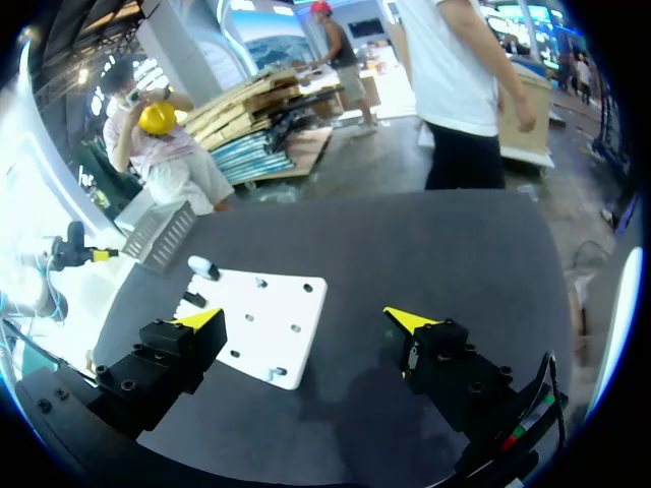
Input: nearer the camera? the surface at [480, 244] or the surface at [217, 196]
Output: surface at [480, 244]
Input: At what distance from the camera does the board at [295, 300] appear, in centimetres? Leave out the unit.
Output: 29.2
Input: Of the surface at [375, 118] and the surface at [271, 232], which has the smaller depth?
Output: surface at [271, 232]
Input: Give the depth of the surface at [265, 238] relative to the camera. Give it in centimetres. Leave out the unit.
Output: 41.5
